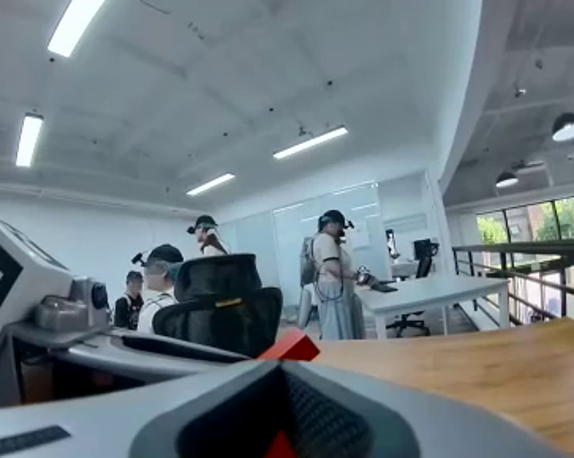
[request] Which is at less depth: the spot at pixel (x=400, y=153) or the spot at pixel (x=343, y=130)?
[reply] Closer: the spot at pixel (x=343, y=130)
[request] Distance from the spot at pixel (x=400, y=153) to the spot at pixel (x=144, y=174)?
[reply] Somewhere around 5.03 m.
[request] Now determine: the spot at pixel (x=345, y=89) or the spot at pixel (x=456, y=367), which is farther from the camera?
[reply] That would be the spot at pixel (x=345, y=89).
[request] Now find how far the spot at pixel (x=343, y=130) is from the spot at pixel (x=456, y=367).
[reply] The distance is about 3.26 m.
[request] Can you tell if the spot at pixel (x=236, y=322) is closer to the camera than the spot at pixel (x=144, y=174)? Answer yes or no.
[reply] yes
